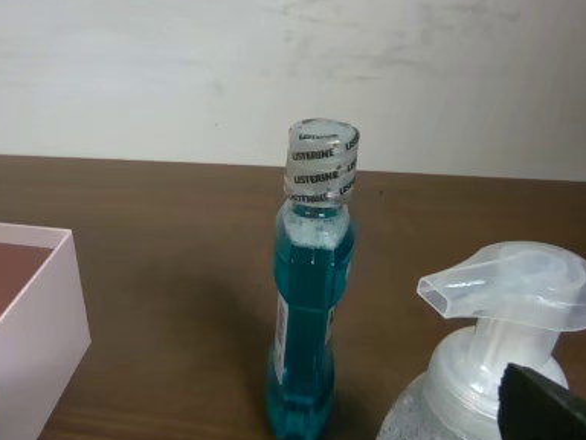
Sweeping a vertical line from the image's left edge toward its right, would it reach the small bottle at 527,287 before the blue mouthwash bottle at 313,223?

no

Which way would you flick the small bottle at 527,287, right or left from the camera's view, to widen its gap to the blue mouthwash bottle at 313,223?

right

